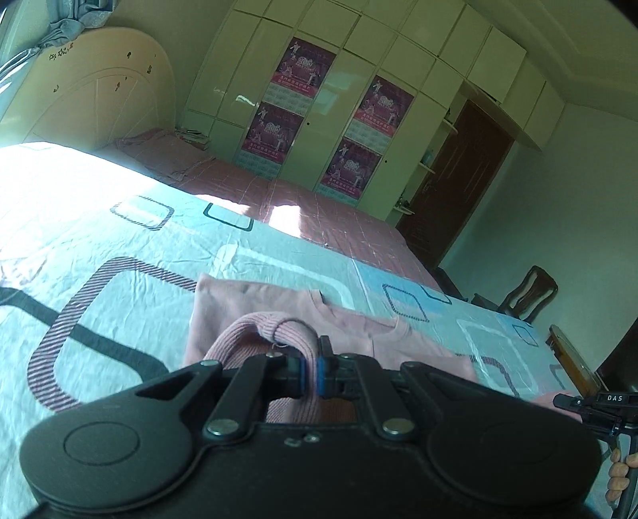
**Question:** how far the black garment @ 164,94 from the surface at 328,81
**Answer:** Not in view

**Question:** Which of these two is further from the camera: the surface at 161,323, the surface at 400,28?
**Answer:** The surface at 400,28

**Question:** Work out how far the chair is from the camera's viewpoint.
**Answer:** Around 230 centimetres

